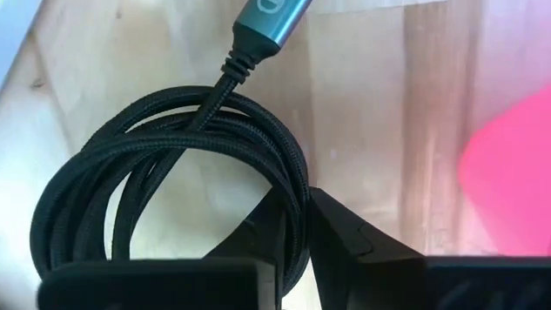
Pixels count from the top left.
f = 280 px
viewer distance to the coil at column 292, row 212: 9.1 centimetres.
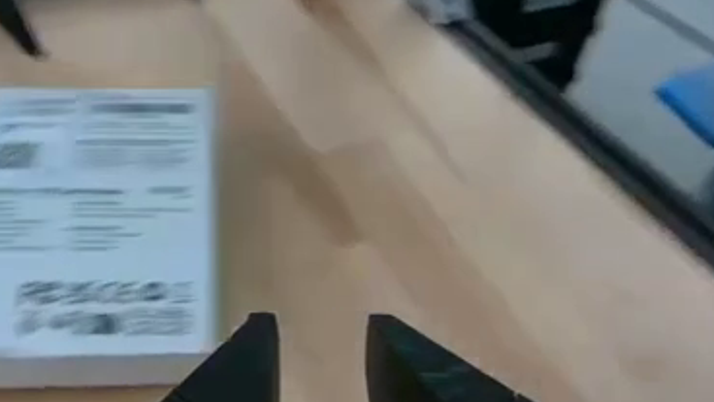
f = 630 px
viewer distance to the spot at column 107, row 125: 21.4 centimetres.
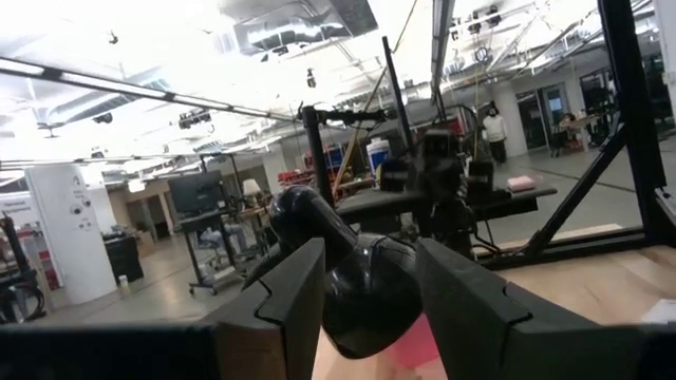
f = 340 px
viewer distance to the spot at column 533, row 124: 501.5 centimetres.
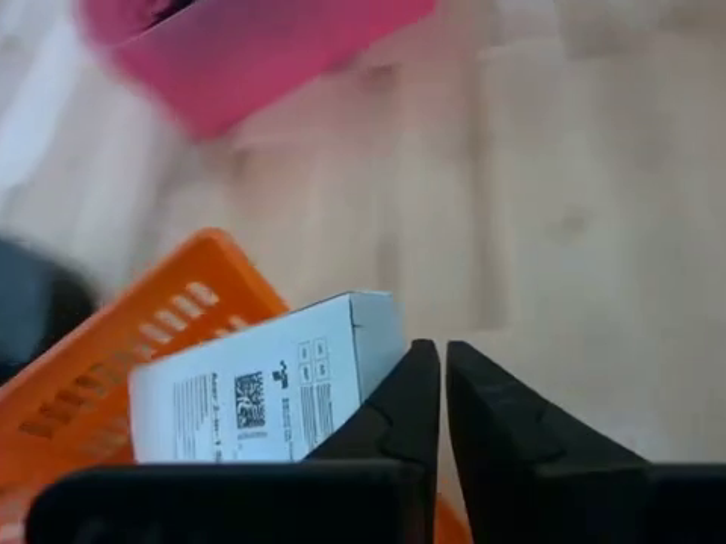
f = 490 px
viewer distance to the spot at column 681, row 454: 17.3 centimetres.
